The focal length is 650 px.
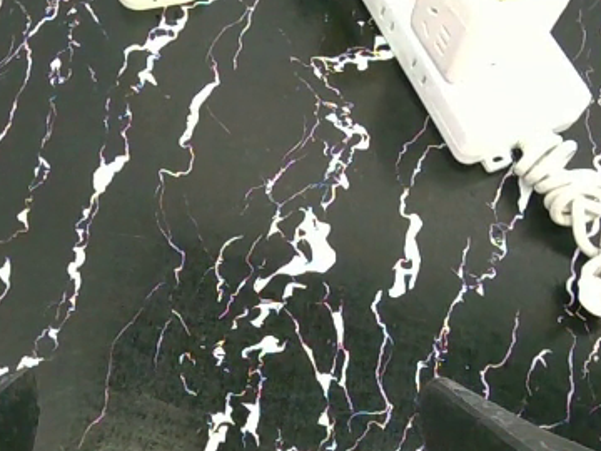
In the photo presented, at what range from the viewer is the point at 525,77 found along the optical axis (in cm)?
38.8

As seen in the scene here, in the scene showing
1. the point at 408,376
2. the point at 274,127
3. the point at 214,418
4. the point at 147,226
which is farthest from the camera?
the point at 274,127

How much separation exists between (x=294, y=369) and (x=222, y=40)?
0.704ft

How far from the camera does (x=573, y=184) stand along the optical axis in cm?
36.6

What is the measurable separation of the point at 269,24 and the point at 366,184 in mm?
127

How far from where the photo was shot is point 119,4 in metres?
0.427

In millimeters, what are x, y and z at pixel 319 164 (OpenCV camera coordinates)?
(10, -35, 390)

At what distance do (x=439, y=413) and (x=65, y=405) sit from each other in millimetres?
237

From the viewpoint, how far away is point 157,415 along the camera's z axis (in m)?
0.317

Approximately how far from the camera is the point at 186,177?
1.237 feet

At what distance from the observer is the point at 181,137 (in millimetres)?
388

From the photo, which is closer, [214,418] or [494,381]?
[214,418]

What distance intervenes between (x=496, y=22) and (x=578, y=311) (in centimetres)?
15.8

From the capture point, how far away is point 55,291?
1.114ft

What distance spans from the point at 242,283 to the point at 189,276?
29mm

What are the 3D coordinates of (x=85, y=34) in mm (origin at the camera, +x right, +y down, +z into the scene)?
(-136, -120, 414)

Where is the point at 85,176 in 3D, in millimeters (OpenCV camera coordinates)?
(-124, -28, 371)

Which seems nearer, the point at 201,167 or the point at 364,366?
the point at 364,366

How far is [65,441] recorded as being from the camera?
306 millimetres

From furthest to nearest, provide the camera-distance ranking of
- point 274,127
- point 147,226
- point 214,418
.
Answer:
point 274,127 → point 147,226 → point 214,418

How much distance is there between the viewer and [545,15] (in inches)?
13.69
